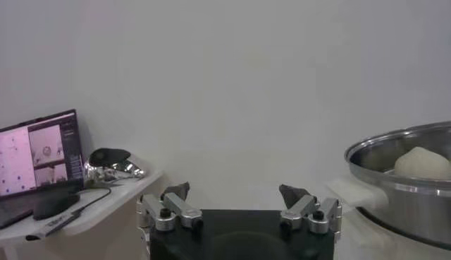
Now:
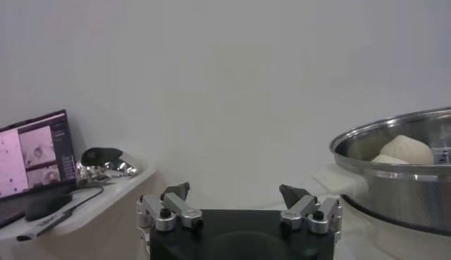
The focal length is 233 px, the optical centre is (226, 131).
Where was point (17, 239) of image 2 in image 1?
[26, 238]
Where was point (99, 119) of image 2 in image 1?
[109, 119]
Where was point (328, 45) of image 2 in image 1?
[341, 53]
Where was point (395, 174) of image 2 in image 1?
[415, 188]
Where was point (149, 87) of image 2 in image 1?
[159, 89]
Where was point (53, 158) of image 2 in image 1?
[62, 157]
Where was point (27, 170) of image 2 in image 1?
[35, 168]
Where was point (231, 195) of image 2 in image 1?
[238, 200]
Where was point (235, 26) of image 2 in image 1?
[248, 31]
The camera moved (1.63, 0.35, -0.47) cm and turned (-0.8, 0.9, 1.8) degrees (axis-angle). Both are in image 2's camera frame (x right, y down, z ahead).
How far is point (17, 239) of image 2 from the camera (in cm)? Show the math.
Match in image 1: (26, 238)
Lens distortion: small
With the camera's turn undone = (26, 238) rotated by (0.8, -0.9, -1.8) degrees = (24, 242)
Disparity in x = 24 − 17 = 7 px, too small to triangulate
Estimated depth ≈ 38.8 cm
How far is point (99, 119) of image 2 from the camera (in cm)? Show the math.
Match in image 1: (109, 119)
Lens distortion: small
With the camera's turn undone = (109, 119) rotated by (0.8, -0.9, -1.8) degrees = (104, 119)
Disparity in x = 104 − 99 = 5 px, too small to triangulate
Estimated depth ≈ 70.3 cm
